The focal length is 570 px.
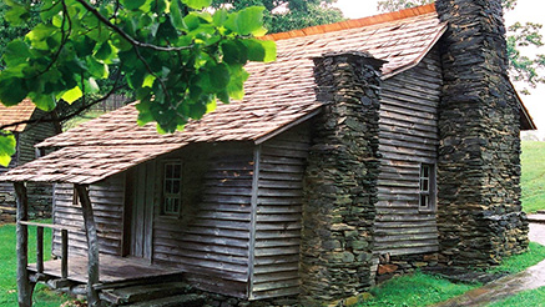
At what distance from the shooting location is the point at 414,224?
537 inches

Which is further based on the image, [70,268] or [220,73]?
[70,268]

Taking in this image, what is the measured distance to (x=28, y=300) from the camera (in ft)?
38.8

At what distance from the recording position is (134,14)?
8.71 feet

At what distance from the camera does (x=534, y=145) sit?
37.5m

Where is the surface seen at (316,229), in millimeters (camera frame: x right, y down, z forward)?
(820, 1429, 10832)

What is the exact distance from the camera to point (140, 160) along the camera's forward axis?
9964 mm

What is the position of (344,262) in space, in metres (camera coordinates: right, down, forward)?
(1.35, 2.05, 10.77)

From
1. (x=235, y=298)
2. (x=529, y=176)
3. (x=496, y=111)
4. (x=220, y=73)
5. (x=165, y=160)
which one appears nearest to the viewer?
(x=220, y=73)

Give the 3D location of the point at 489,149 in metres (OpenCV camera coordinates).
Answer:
(5.35, -0.10, 14.48)

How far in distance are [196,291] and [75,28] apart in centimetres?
914

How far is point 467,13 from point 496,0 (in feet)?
3.87

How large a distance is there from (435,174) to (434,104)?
173cm

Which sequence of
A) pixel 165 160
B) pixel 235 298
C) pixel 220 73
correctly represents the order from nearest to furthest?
pixel 220 73, pixel 235 298, pixel 165 160

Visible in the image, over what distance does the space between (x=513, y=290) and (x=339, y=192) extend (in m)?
4.14

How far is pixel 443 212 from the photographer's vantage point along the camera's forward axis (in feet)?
47.2

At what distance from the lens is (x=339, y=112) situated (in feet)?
35.1

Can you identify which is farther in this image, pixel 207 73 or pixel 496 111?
pixel 496 111

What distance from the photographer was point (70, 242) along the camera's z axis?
14.7m

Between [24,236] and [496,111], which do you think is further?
[496,111]

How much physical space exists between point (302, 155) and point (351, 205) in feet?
4.35

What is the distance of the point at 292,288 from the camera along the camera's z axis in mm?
10917

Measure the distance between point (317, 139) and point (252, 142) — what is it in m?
1.39
